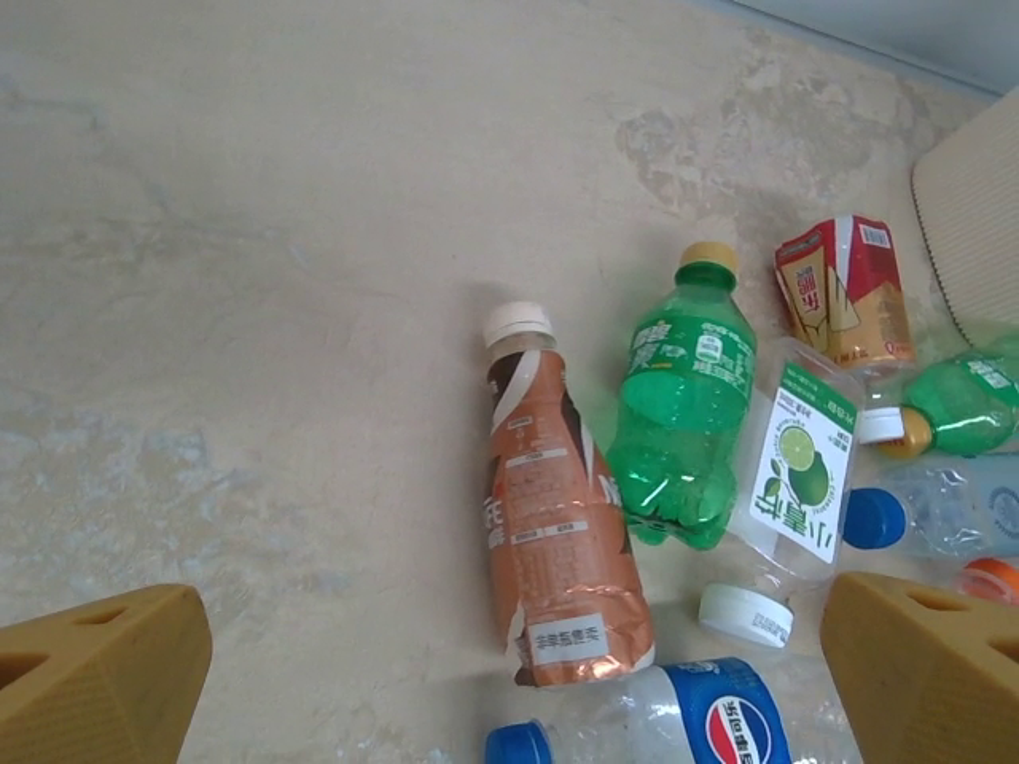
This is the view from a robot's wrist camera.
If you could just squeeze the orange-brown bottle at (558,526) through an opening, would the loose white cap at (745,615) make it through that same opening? yes
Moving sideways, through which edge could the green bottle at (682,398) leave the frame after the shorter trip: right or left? right
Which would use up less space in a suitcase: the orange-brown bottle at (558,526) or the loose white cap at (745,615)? the loose white cap
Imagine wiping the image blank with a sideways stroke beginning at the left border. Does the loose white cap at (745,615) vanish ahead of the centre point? no
